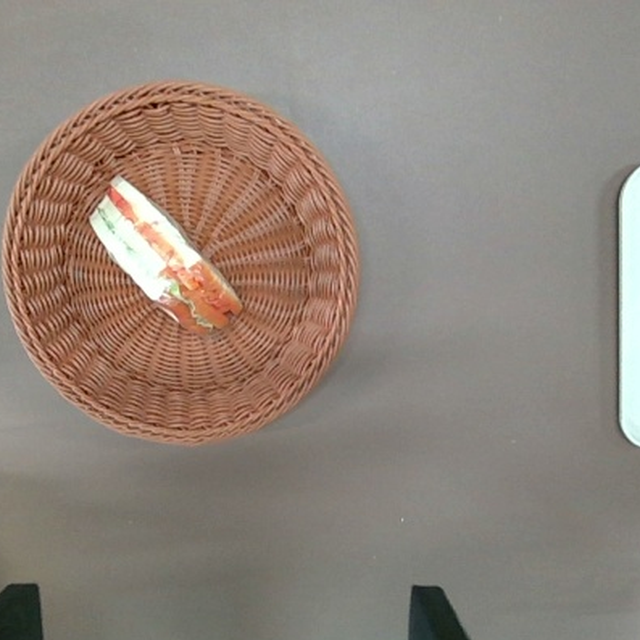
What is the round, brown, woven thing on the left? A wicker basket
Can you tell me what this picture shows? It shows a round brown wicker basket on a grey surface, with a small item that looks like a packaged sandwich inside it.
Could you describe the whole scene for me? A round, woven brown basket sits on a plain grey surface, holding one item with sandwich-like printing in white, orange and green. Part of a white object with rounded corners shows at the right edge. Two dark gripper tips poke in along the bottom.
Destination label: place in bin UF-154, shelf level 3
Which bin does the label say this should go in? It should go in bin UF-154.
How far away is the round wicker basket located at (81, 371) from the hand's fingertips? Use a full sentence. The gap between the jaw tips and the round wicker basket located at (81, 371) is about 42.7cm.
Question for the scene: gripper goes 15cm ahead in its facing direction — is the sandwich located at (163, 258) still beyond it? yes
